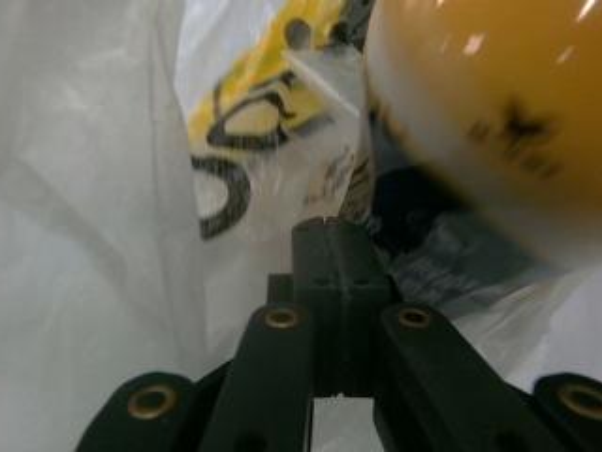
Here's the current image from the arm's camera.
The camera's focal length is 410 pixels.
Does the spot at pixel (113, 264) fall at a range of less than 10 cm from the camera? Write 1 for yes and 0 for no.
0
What's the z-distance of the spot at pixel (142, 396) from the camera? Reply in plain English.
The spot at pixel (142, 396) sits about 5.7 cm away.
Estimate the real-world distance between the spot at pixel (439, 420) and the spot at pixel (382, 362). Reply in plain English.
Roughly 2.0 cm in a straight line.
the spot at pixel (143, 166) or the spot at pixel (439, 420) nearer to camera
Reply in plain English.
It looks like the spot at pixel (439, 420) is nearer.
How far are the spot at pixel (143, 166) and the spot at pixel (113, 264) from each other? Reply in plain English.
Best guess: 5.0 cm.
